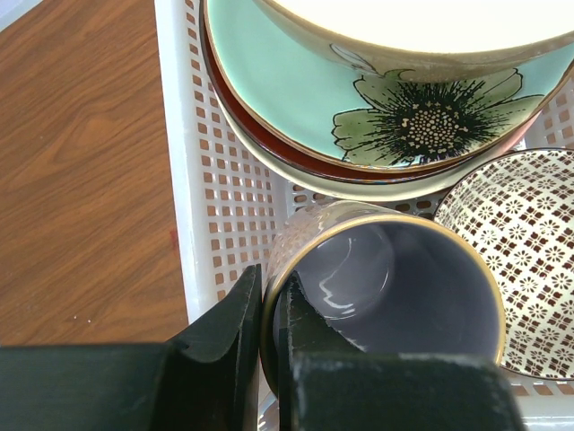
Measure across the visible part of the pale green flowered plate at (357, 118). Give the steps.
Actual size ≈ 15.8 cm
Edges: (223, 73), (531, 115)
Size in pixels = √((531 − 223)² + (115 − 73)²) = 311 px
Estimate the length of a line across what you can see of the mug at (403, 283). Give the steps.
Actual size ≈ 7.8 cm
Edges: (263, 302), (490, 272)
Size in pixels = √((490 − 263)² + (302 − 272)²) = 229 px
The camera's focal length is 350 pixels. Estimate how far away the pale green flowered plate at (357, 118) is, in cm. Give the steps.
Distance = focal length × actual size / size in pixels = 350 × 15.8 / 311 = 17.8 cm
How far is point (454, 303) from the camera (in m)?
0.142
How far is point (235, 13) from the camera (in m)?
0.183
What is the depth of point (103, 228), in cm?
33.8
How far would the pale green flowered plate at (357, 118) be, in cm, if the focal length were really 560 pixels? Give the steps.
Distance = focal length × actual size / size in pixels = 560 × 15.8 / 311 = 28.5 cm
